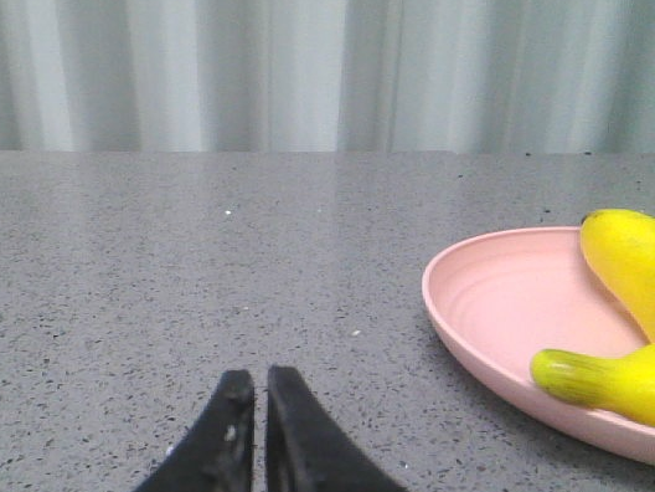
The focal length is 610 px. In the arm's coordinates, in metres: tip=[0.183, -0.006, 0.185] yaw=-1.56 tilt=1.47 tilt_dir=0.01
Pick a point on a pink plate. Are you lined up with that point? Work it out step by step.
Pink plate: pixel (495, 305)
Where the gripper would land if lowered straight down: below the picture
Offset right in the picture ≈ 0.134 m
Offset up in the picture ≈ 0.196 m
Picture right, in the arm's axes = (cos(yaw), sin(yaw)) = (cos(-1.56), sin(-1.56)) = (0.011, -1.000)
Picture up, in the arm's axes = (-sin(yaw), cos(yaw)) = (1.000, 0.011)
Move = offset right · picture right + offset up · picture up = 0.134 · (0.011, -1.000) + 0.196 · (1.000, 0.011) = (0.197, -0.132) m
Goal = tip + move = (0.183, -0.006) + (0.197, -0.132) = (0.380, -0.138) m
Length of the move = √(0.197² + (-0.132)²) = 0.237 m
Lined up (within 0.02 m)? 0.237 ≥ 0.02, so no
